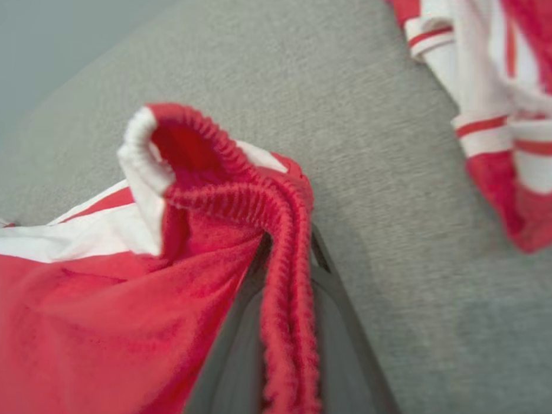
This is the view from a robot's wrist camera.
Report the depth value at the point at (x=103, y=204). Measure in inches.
7.4
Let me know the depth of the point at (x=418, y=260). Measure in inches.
4.2
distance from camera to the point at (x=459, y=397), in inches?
3.5
